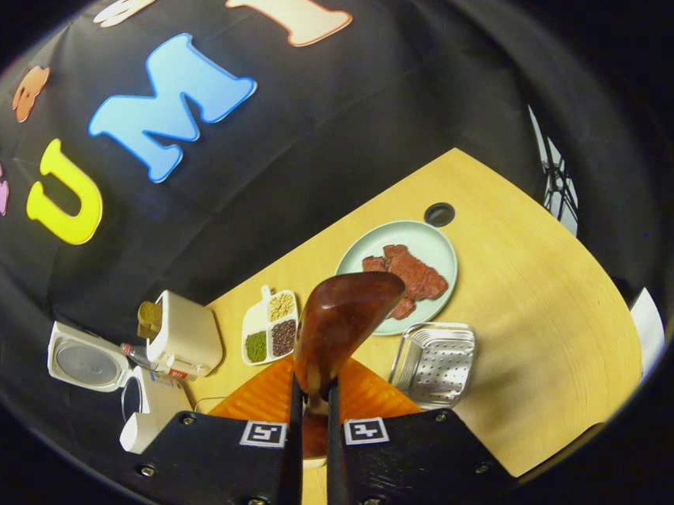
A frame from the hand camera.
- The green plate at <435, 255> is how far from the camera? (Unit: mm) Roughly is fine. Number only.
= 347
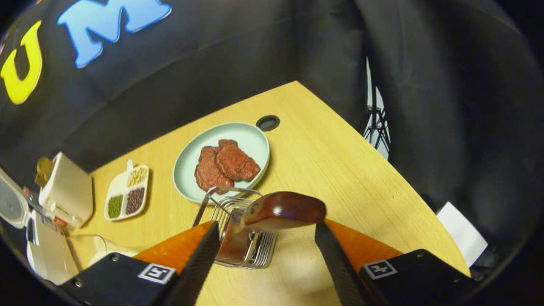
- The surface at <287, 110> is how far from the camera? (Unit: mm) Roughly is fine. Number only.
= 425
